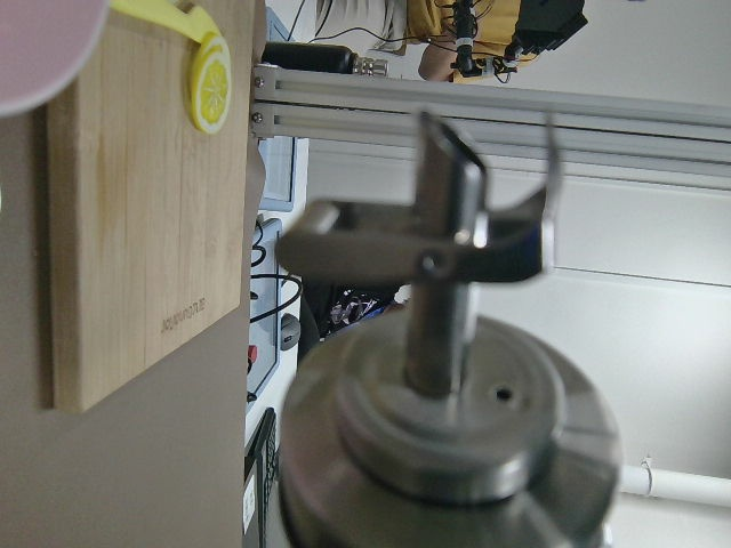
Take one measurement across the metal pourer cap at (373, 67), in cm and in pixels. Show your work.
Actual size ≈ 3.9 cm
Endpoints: (353, 65), (387, 69)
Apparent size = √((387 − 353)² + (69 − 65)²) = 34 px
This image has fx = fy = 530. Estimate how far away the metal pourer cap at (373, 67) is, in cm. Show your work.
Distance from the camera = focal length × actual size ÷ apparent size = 530 × 3.9 ÷ 34 = 60.8 cm
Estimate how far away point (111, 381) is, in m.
0.307
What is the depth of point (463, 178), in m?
0.137
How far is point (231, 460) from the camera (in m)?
0.597
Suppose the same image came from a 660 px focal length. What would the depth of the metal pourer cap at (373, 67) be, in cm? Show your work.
Distance from the camera = focal length × actual size ÷ apparent size = 660 × 3.9 ÷ 34 = 75.7 cm
